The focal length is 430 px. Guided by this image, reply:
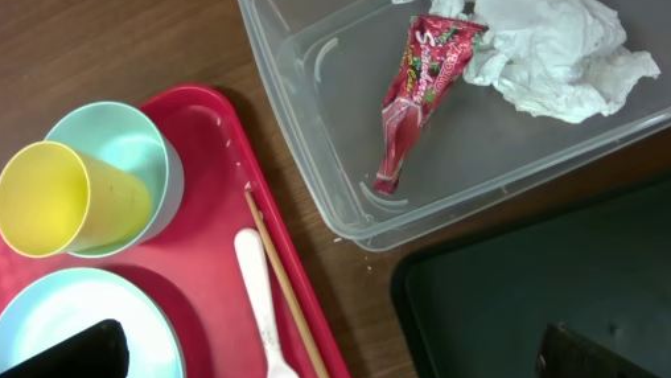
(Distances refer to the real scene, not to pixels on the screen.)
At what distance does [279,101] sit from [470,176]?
15.7 centimetres

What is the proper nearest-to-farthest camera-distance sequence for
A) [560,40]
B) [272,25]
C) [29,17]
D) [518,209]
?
[560,40] → [272,25] → [518,209] → [29,17]

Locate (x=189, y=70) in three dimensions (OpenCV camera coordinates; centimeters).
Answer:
(-12.8, -10.4, 37.4)

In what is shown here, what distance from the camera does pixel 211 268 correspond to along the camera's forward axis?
342 millimetres

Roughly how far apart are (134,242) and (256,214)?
0.090 meters

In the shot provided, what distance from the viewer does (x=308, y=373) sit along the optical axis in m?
0.317

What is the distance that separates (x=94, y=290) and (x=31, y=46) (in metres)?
0.249

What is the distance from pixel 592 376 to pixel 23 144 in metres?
0.471

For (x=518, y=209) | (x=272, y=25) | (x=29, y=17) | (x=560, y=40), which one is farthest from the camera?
(x=29, y=17)

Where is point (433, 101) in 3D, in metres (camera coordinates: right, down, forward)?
(0.071, -0.064, 0.310)

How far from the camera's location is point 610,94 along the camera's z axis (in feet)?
0.985

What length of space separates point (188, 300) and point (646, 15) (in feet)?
1.338

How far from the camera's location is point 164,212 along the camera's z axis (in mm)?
314

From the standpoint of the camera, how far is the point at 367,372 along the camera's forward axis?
0.313 m

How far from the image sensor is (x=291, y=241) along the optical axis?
31.8cm

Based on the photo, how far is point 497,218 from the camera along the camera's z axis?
0.311 meters

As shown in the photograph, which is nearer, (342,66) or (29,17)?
(342,66)

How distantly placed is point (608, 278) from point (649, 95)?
0.132 m

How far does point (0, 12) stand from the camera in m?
0.420

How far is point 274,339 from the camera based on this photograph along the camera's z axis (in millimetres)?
314

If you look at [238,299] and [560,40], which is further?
[238,299]

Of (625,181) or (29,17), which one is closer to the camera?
(625,181)

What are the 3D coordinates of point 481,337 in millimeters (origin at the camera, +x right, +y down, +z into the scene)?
(102, 104, 301)
